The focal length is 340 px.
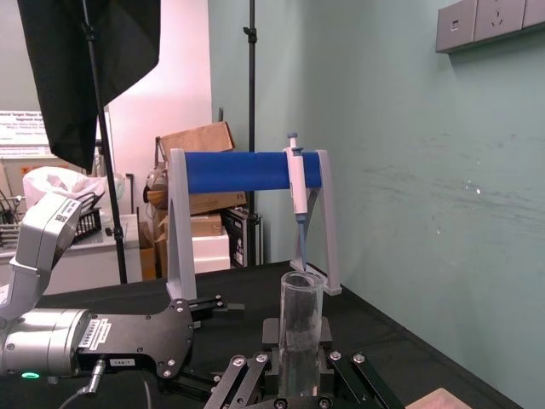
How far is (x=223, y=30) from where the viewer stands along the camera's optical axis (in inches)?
84.67

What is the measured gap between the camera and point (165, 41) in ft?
7.82

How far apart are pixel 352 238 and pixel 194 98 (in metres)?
1.90

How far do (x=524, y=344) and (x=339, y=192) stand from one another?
0.65 meters

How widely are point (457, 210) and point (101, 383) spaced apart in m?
0.74

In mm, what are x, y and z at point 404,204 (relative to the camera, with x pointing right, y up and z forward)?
(340, 13, 881)

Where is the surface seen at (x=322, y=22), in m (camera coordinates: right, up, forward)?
(0.159, 0.644, 1.145)

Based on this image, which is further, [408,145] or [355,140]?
[355,140]

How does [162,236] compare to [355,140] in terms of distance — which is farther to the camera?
[162,236]

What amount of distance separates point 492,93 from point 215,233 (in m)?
1.36

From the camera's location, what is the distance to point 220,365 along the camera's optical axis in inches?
17.69

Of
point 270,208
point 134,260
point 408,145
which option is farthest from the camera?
point 270,208

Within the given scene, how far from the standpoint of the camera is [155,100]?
243.2 cm

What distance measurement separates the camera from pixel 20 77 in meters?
2.20

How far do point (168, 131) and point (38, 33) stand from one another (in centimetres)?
162.4

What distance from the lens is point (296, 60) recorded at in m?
1.32

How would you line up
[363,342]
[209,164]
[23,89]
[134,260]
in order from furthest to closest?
[23,89] → [134,260] → [209,164] → [363,342]

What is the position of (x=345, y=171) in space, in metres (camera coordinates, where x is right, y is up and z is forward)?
(0.228, 0.125, 1.104)

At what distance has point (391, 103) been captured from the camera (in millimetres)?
895

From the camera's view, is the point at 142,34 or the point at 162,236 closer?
the point at 142,34

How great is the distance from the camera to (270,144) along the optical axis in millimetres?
1614

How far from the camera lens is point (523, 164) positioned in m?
0.61

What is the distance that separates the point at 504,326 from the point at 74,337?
0.75 metres
